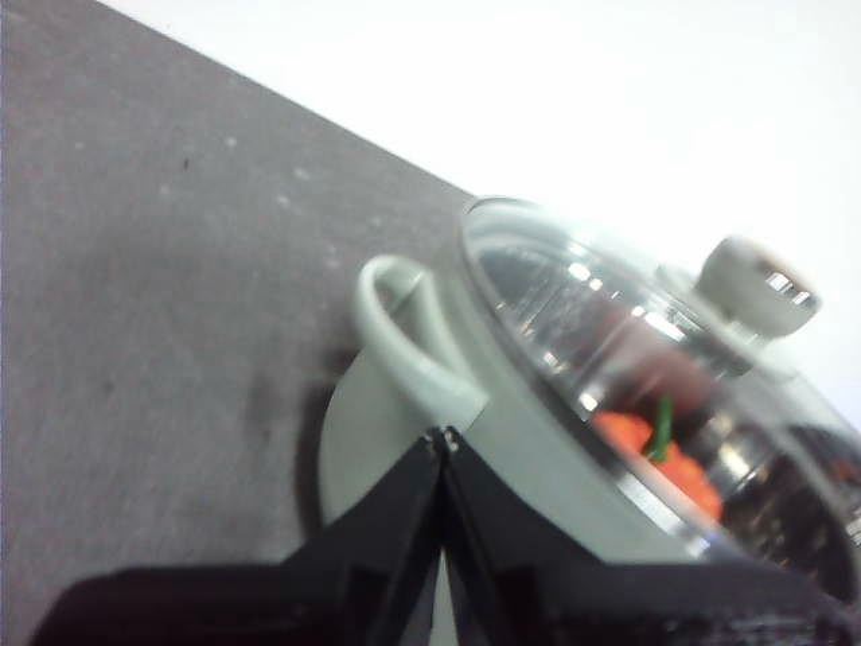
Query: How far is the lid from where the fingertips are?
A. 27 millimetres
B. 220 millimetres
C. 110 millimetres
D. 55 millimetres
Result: B
